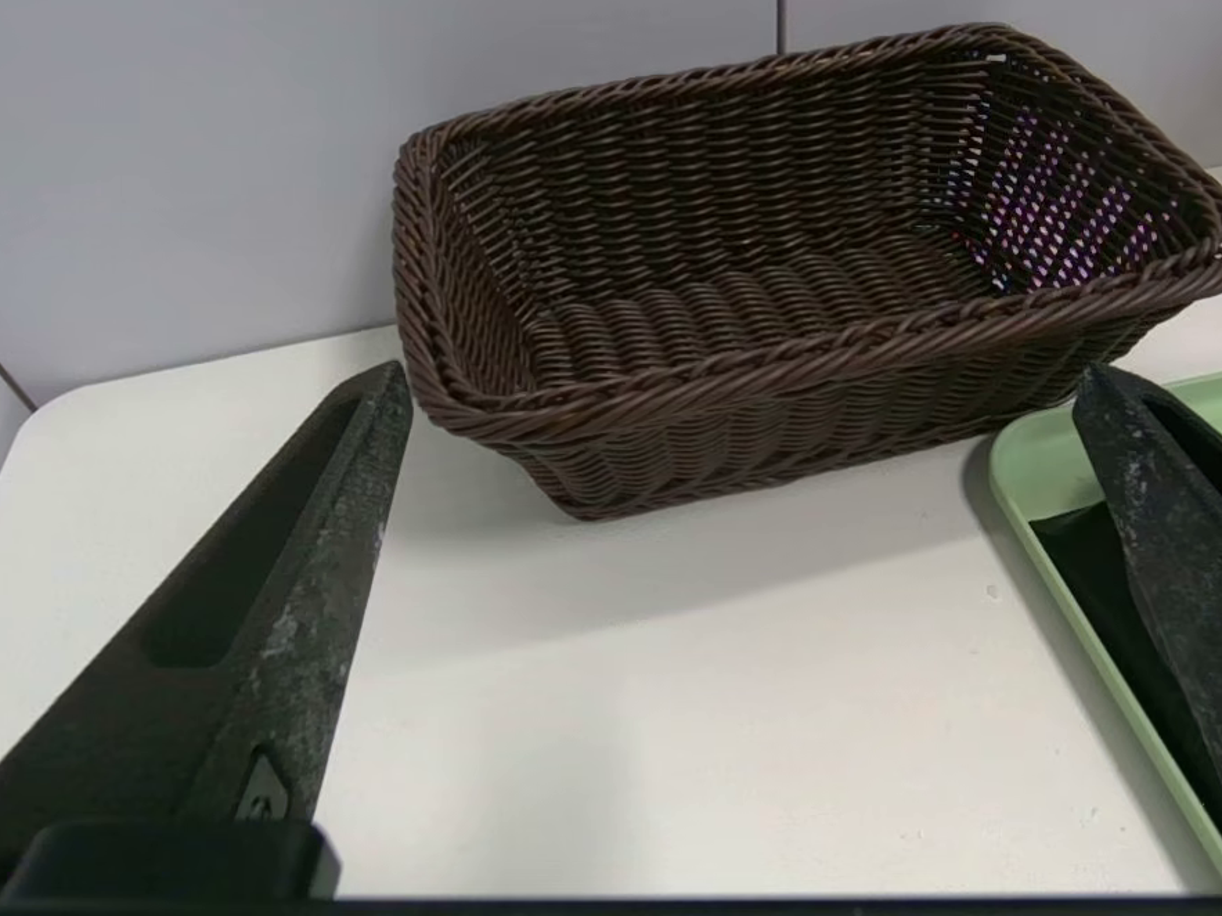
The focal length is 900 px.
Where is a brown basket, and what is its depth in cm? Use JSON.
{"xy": [765, 267], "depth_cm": 45.6}
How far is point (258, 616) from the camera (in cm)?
7.8
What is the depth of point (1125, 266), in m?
0.356
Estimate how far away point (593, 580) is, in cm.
34.8
